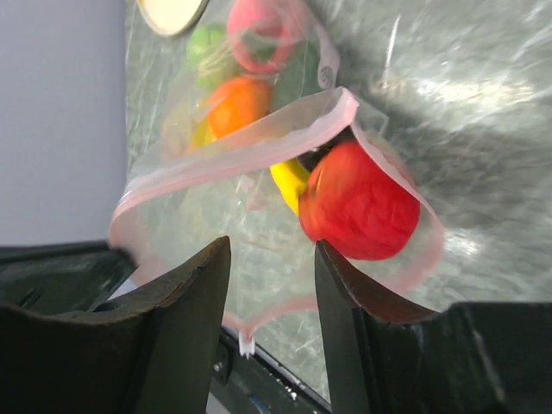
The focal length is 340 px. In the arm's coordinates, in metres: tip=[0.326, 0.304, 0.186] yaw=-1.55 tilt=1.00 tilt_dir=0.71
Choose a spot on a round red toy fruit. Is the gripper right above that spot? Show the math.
Round red toy fruit: at (358, 203)
Going straight down, the gripper lands at: (341, 227)
Gap right in the picture ~ 0.007 m
Gap up in the picture ~ 0.014 m
Picture right, in the arm's axes = (cos(yaw), sin(yaw)) = (cos(-1.55), sin(-1.55)) = (0.021, -1.000)
Picture up, in the arm's axes = (-sin(yaw), cos(yaw)) = (1.000, 0.021)
Move = gap right * picture right + gap up * picture up = 0.007 * (0.021, -1.000) + 0.014 * (1.000, 0.021) = (0.014, -0.007) m
Goal = tip + move = (0.326, 0.304) + (0.014, -0.007) = (0.340, 0.297) m
Distance to move = sqrt(0.014**2 + (-0.007)**2) = 0.016 m
Lined up (within 0.02 m)? 0.016 < 0.02, so yes
